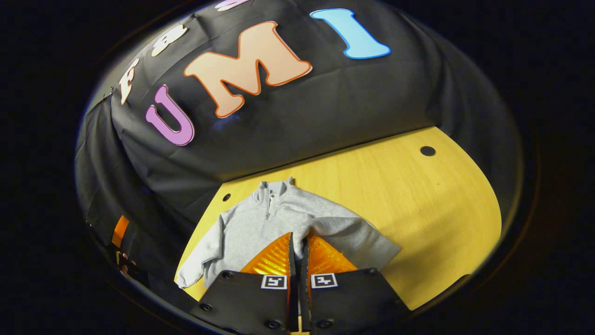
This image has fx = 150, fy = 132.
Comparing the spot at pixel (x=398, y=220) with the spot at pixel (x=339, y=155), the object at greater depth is the spot at pixel (x=339, y=155).
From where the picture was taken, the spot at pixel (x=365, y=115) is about 17.1 inches away.
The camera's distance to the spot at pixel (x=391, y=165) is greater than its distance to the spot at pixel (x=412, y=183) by 3.2 inches.
